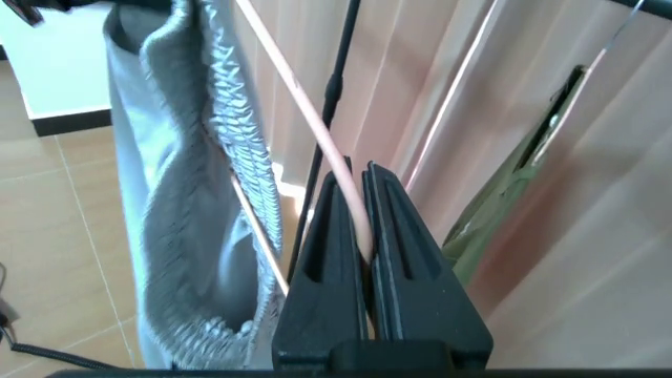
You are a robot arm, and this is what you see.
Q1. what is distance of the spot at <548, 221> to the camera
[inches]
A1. 27 inches

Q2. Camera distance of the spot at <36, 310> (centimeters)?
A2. 98 centimeters

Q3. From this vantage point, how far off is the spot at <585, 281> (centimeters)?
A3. 68 centimeters

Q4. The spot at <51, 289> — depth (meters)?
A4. 1.03 meters

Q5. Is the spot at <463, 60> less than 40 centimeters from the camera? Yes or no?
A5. no

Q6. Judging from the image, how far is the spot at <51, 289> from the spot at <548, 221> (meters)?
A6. 1.35 meters

